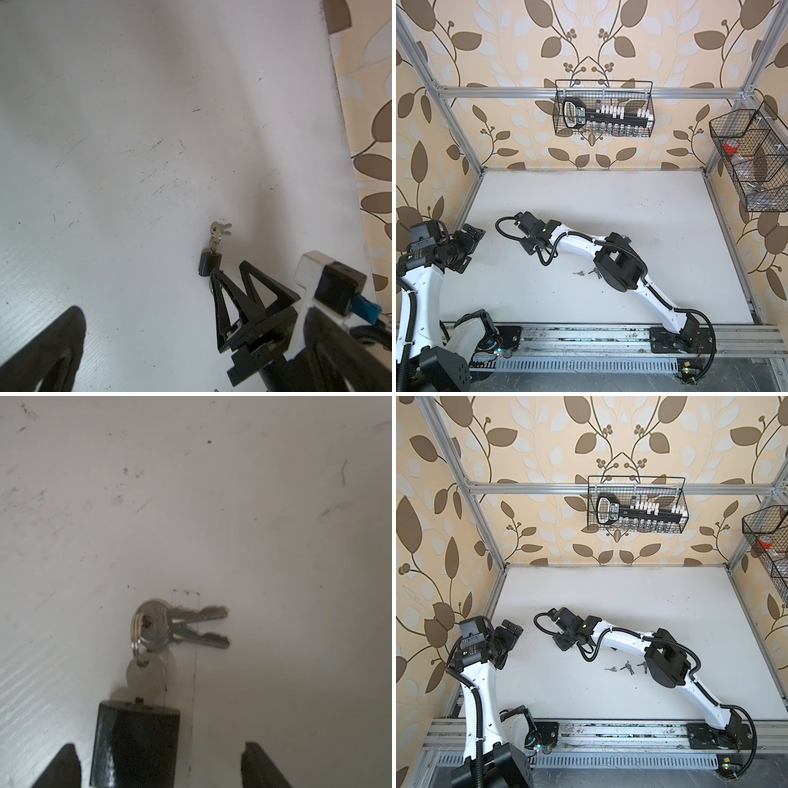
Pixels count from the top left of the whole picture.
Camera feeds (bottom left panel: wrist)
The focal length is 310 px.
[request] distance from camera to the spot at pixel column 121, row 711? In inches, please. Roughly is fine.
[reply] ~5 inches
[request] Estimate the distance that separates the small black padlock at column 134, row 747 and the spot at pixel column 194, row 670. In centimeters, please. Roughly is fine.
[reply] ~4 centimeters
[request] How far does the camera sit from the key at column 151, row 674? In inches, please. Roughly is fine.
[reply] ~5 inches
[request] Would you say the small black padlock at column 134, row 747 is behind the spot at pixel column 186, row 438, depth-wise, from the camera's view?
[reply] no
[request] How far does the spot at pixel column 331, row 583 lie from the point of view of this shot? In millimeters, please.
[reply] ~137 millimeters
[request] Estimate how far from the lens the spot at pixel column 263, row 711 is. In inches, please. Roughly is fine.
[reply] ~5 inches
